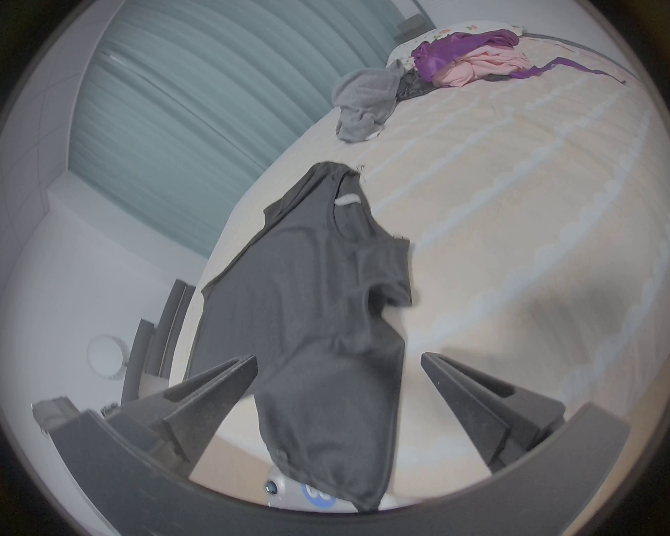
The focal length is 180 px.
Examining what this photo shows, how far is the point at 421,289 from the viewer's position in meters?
0.14

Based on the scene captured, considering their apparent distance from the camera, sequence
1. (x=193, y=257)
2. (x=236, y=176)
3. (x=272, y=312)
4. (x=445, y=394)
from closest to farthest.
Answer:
1. (x=445, y=394)
2. (x=272, y=312)
3. (x=236, y=176)
4. (x=193, y=257)

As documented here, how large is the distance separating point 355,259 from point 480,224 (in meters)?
0.12

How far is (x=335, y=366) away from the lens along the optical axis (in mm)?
142

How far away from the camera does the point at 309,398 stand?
13.9 centimetres

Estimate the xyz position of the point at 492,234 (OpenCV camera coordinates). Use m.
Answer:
(0.123, -0.026, 0.112)

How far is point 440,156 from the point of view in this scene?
18.1 cm

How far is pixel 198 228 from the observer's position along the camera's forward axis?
6.241 feet

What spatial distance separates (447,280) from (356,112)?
1.212 feet

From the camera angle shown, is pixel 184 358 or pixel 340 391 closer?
pixel 340 391

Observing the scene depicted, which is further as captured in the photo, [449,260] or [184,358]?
[184,358]

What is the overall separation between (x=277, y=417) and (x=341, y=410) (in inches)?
3.25

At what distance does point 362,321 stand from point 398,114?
42.5 cm

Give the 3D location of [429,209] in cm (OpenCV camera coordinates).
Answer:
(9.4, -5.8, 16.2)

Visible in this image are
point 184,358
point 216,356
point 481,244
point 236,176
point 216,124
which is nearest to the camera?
point 481,244

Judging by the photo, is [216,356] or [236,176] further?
[236,176]

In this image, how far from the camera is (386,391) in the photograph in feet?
0.35

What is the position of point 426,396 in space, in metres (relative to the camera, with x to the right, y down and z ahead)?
(0.060, 0.084, 0.095)

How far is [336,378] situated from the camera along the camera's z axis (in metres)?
0.14

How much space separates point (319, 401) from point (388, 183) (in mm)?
255

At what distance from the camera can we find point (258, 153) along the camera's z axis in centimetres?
133.7

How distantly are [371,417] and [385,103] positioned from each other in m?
0.54

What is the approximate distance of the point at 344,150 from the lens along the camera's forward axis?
368 millimetres
